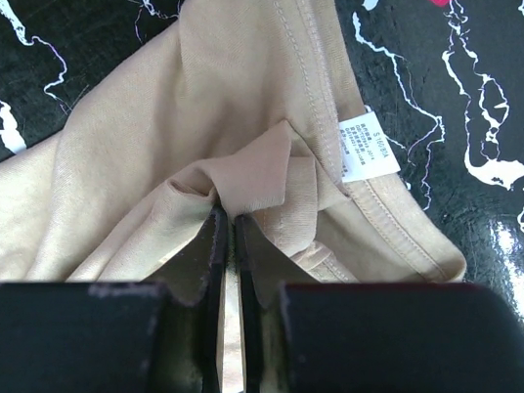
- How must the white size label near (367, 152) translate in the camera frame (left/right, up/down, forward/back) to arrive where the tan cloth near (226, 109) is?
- 0.064 metres left / 0.019 metres up / 0.001 metres back
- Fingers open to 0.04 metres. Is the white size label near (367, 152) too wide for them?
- no
